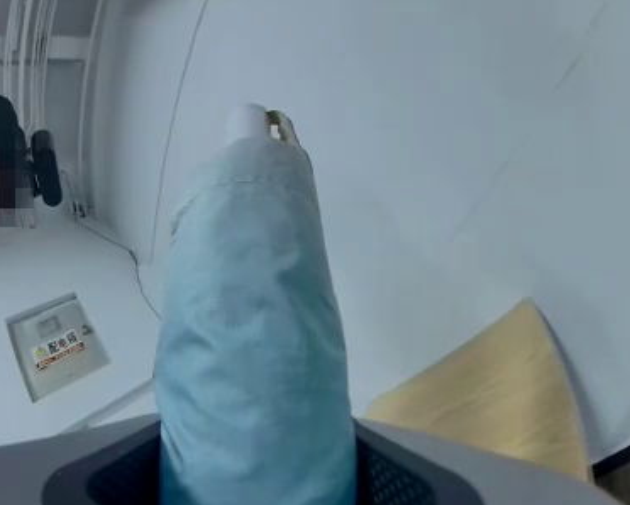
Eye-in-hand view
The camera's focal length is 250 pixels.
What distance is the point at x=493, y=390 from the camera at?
40.1 centimeters
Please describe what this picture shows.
A long, fabric-covered object with a white tip extends upward from the gripper at the bottom edge, with pale walls, a wall-mounted panel and a tan board-like surface in the background.
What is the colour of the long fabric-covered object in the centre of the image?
The fabric-covered object is light blue.
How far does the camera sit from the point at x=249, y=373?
7.1 centimeters
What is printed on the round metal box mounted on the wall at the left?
The box is rectangular, not round; it bears a label with Chinese characters.
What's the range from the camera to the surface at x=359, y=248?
77.2 centimeters
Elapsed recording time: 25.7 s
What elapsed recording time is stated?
25.7 seconds
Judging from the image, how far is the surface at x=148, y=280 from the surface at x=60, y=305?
60.2 centimeters
